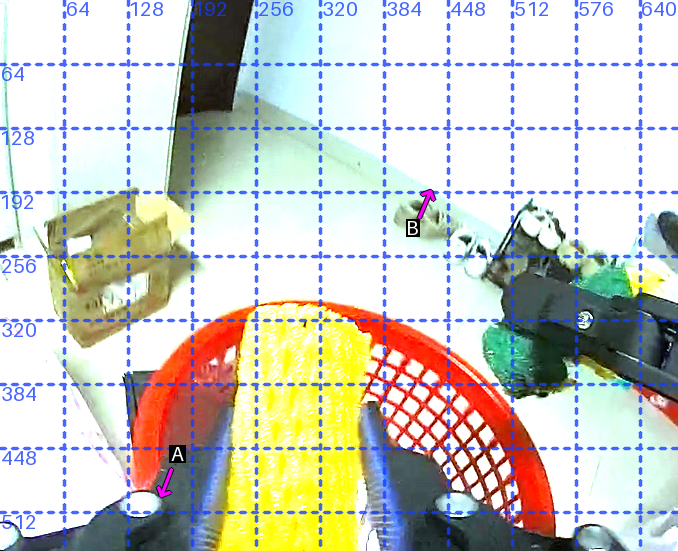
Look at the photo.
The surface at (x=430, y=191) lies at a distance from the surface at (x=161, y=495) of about 6.3 feet.
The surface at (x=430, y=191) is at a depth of 6.3 feet.
